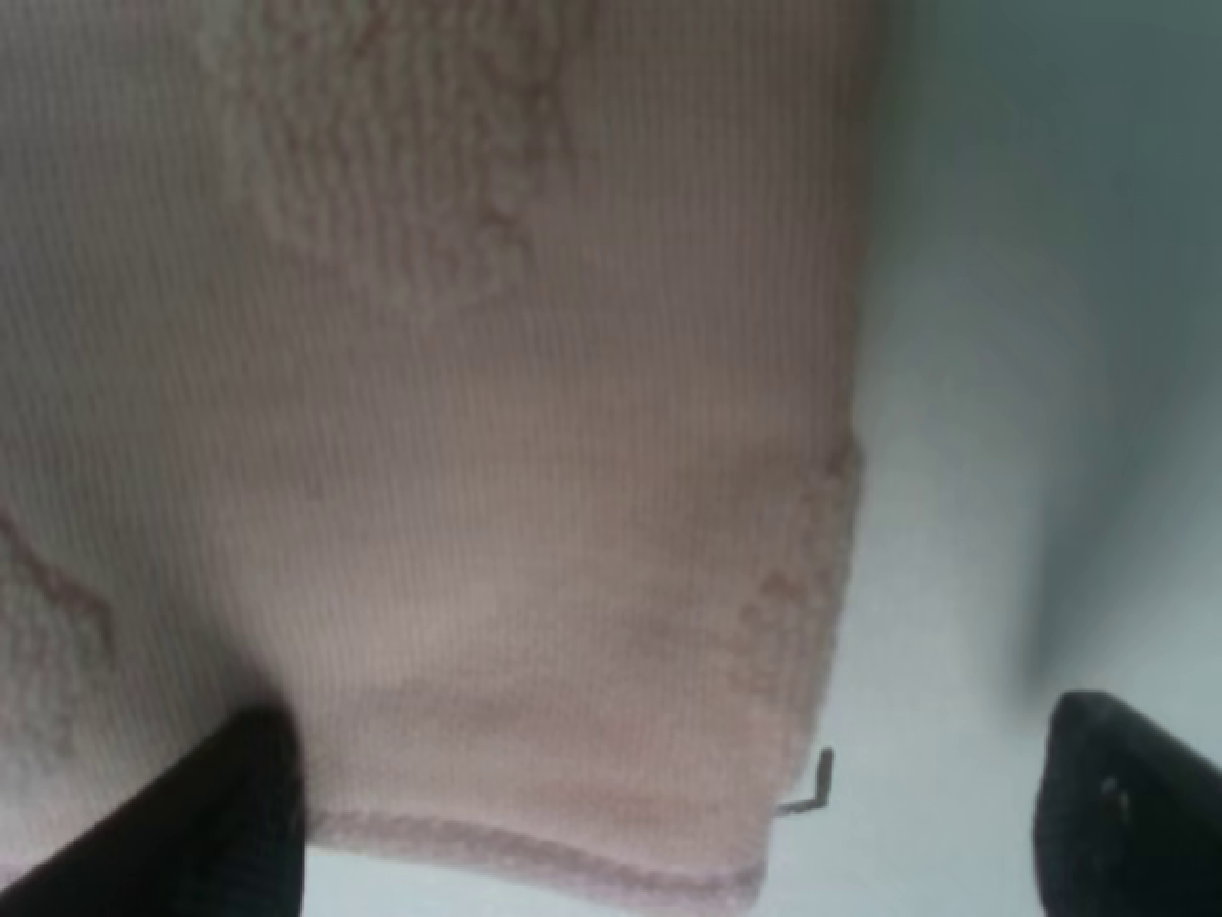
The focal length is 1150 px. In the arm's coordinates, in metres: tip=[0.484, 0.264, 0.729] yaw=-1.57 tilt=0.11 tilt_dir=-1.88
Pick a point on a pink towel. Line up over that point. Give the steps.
Pink towel: at (426, 319)
Spot straight below the gripper: (652, 739)
Error right in the picture ≈ -0.021 m
Error up in the picture ≈ 0.048 m
Picture right, in the arm's axes = (cos(yaw), sin(yaw)) = (cos(-1.57), sin(-1.57)) = (0.001, -1.000)
Picture up, in the arm's axes = (-sin(yaw), cos(yaw)) = (1.000, 0.001)
Move = error right × picture right + error up × picture up = -0.021 × (0.001, -1.000) + 0.048 × (1.000, 0.001) = (0.048, 0.021) m
New position = tip + move = (0.484, 0.264) + (0.048, 0.021) = (0.532, 0.285) m
Length of the move = √(0.048² + 0.021²) = 0.052 m
Already lined up (within 0.02 m)? 0.052 ≥ 0.02, so no
